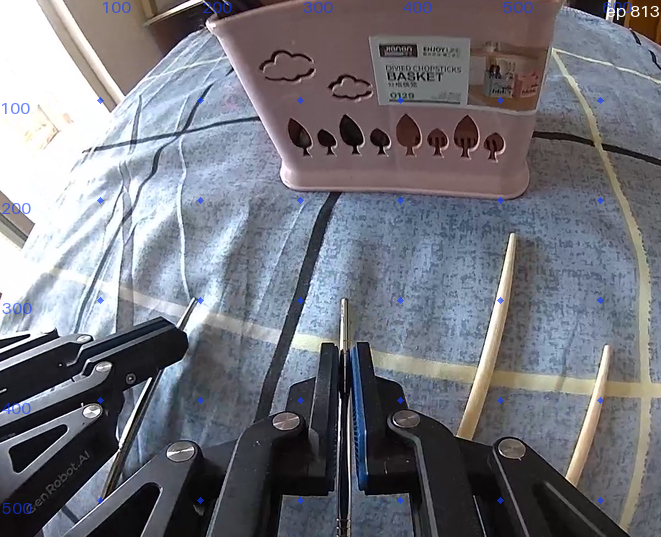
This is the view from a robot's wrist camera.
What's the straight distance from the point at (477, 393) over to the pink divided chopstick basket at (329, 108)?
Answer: About 13.9 cm
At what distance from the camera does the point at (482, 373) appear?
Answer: About 12.1 cm
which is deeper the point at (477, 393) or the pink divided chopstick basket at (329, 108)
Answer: The pink divided chopstick basket at (329, 108)
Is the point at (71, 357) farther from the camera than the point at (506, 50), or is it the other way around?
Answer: The point at (71, 357)
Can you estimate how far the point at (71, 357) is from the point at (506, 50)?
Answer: About 22.5 cm
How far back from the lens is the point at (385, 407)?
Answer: About 8.7 cm
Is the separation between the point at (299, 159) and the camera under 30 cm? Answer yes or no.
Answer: Yes
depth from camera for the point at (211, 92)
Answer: About 28.4 cm
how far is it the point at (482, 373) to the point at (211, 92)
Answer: About 32.2 cm
